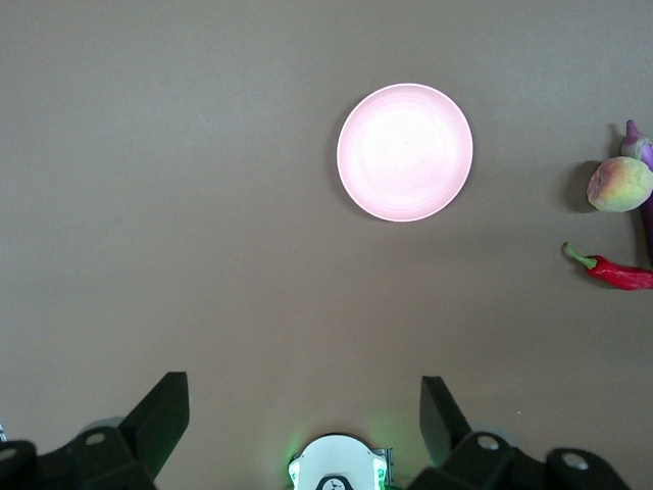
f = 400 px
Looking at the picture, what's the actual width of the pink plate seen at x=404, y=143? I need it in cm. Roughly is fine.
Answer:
20 centimetres
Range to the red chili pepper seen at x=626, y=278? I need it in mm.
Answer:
617 millimetres
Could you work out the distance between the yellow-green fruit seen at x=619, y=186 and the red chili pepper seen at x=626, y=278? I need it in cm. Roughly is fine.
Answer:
17 centimetres
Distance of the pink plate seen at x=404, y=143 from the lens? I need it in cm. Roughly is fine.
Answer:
60 centimetres
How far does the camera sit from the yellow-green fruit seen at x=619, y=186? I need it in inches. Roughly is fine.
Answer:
21 inches
